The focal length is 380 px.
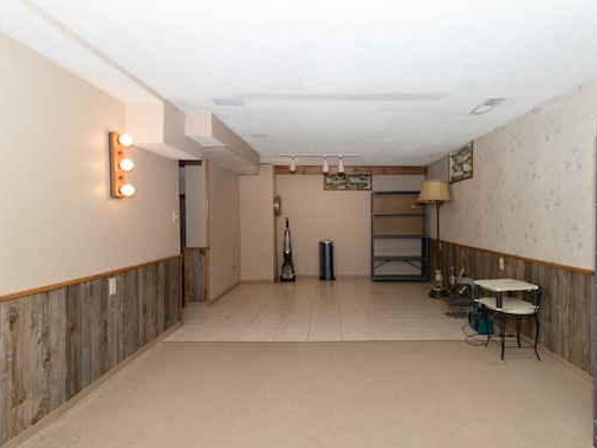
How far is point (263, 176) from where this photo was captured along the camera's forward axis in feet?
24.1

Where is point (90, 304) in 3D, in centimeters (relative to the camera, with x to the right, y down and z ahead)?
(-153, 60, 284)

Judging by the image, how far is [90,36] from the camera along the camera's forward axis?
88.2 inches

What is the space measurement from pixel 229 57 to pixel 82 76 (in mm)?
1102

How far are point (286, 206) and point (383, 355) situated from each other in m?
4.94

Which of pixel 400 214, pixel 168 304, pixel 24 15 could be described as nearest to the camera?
pixel 24 15

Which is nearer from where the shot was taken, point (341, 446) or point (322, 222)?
point (341, 446)

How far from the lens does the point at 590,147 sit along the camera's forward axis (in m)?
2.71

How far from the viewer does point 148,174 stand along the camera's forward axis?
3.68 meters

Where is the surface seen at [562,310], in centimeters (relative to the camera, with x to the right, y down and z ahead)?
(222, 73, 303)

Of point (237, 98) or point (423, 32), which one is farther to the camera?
point (237, 98)

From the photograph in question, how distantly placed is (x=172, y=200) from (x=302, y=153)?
8.17 ft

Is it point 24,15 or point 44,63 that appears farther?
point 44,63

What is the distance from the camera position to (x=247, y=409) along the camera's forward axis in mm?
2485

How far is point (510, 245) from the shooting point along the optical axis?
397cm

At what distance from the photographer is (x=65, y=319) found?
257 cm

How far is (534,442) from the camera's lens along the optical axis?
6.57ft

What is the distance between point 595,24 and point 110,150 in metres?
3.31

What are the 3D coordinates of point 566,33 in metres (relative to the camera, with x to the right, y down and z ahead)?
(1.51, -1.07, 2.07)

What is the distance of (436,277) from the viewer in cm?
597

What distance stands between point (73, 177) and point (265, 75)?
1.52m

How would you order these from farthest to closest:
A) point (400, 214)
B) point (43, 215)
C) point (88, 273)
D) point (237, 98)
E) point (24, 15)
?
point (400, 214) > point (237, 98) > point (88, 273) > point (43, 215) > point (24, 15)

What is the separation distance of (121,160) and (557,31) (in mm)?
3134
